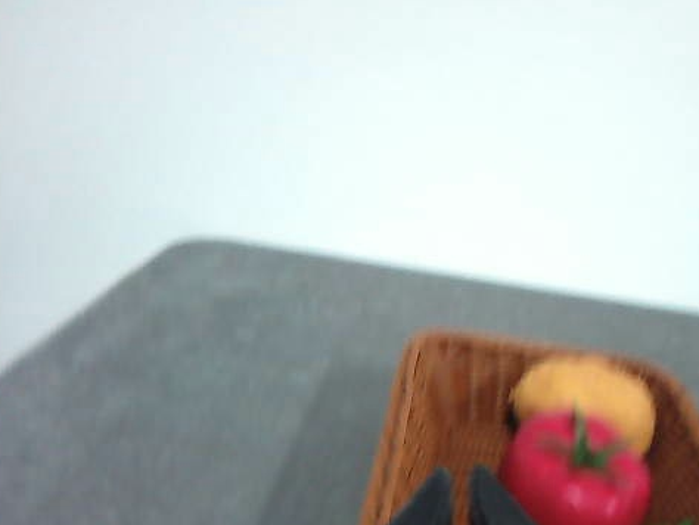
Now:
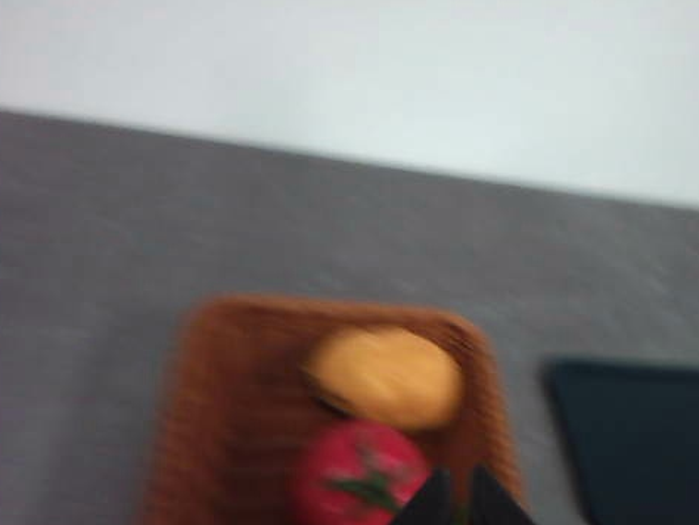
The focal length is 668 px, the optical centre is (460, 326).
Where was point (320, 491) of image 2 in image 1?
[538, 453]
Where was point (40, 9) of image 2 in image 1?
[300, 162]
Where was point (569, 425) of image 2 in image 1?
out of view
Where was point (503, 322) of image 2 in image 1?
hidden
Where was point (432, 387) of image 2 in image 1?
[636, 412]
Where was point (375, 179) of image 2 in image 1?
[555, 301]
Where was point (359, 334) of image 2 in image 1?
[560, 361]
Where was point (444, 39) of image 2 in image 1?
[620, 177]
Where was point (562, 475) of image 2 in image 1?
out of view
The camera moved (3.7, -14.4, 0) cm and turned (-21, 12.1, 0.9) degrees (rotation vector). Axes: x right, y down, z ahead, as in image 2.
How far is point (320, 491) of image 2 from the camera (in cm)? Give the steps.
In image 1: (538, 453)
Lens distortion: small
With the camera's turn undone = (538, 453) rotated by (21, -12.1, -0.9) degrees = (395, 204)
Parallax in y = 204 − 491 = -287 px
Pixels from centre = 204 − 326 = -122 px
Depth = (focal length × move down − pixels from centre × move ahead) ÷ parallax = (668 × (-14.4) − (-122) × 0) ÷ (-287) = (-9619.2 − 0) ÷ (-287) = -9619.2 ÷ (-287) = 33.5 cm
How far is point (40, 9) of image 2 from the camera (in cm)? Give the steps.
In image 1: (300, 162)
Lens distortion: small
With the camera's turn undone = (300, 162) rotated by (21, -12.1, -0.9) degrees = (84, -165)
Parallax in y = -165 − 9 = -174 px
Pixels from centre = -165 − 326 = -491 px
Depth = (focal length × move down − pixels from centre × move ahead) ÷ parallax = (668 × (-14.4) − (-491) × 0) ÷ (-174) = (-9619.2 − 0) ÷ (-174) = -9619.2 ÷ (-174) = 55.3 cm
